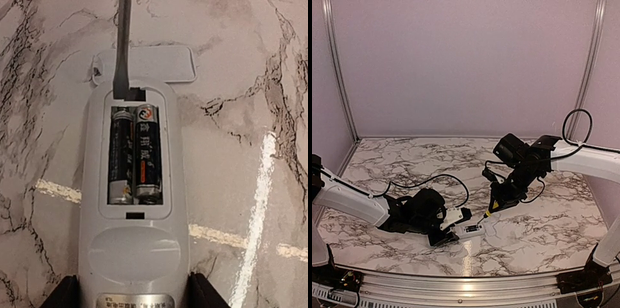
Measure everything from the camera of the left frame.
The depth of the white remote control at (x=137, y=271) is 8.0cm.
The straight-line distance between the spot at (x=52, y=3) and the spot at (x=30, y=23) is 2.5cm.
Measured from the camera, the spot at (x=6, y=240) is 11.4cm away.
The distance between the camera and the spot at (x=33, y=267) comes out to 11.0cm.
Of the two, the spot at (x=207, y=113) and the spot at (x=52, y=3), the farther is the spot at (x=52, y=3).
